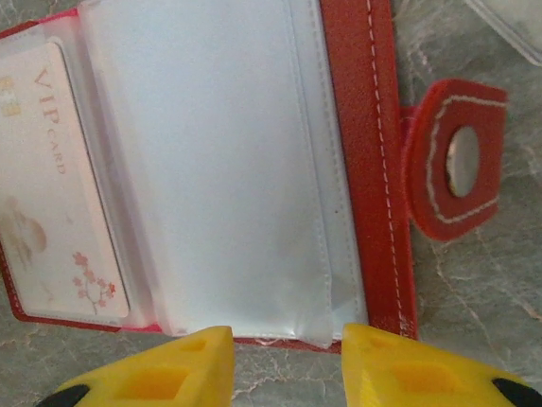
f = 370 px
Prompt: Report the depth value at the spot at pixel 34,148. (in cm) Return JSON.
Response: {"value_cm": 12.4}

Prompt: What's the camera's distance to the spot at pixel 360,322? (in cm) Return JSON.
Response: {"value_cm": 9.6}

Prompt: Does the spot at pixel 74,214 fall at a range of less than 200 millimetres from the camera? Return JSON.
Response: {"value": true}

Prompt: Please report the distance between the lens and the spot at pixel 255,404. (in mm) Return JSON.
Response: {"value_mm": 127}

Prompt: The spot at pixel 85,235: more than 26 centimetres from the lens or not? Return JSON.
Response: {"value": false}

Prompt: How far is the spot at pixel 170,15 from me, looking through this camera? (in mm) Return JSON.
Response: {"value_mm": 95}

